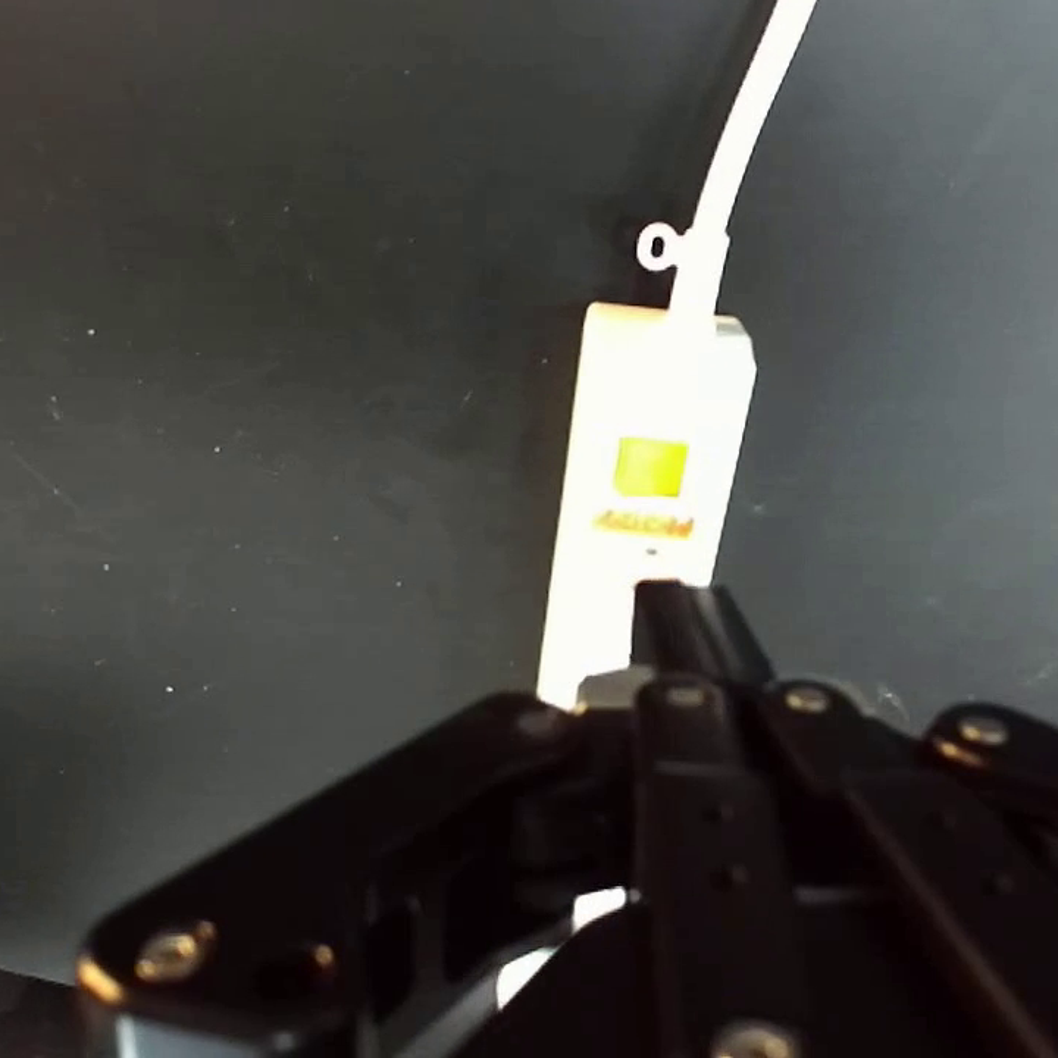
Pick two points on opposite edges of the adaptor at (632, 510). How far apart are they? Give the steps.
True span ≈ 5.2 cm
Opposite edges: (560, 501), (721, 522)
Apparent span = √((721 − 560)² + (522 − 501)²) = 162 px
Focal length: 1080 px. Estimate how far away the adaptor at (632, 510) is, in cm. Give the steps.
Depth = focal length × true span / apparent span = 1080 × 5.2 / 162 = 34.7 cm
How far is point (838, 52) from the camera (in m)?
0.300
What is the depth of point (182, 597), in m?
0.414
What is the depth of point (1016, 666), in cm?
39.9
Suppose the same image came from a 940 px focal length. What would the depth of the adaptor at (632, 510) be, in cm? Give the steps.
Depth = focal length × true span / apparent span = 940 × 5.2 / 162 = 30.2 cm
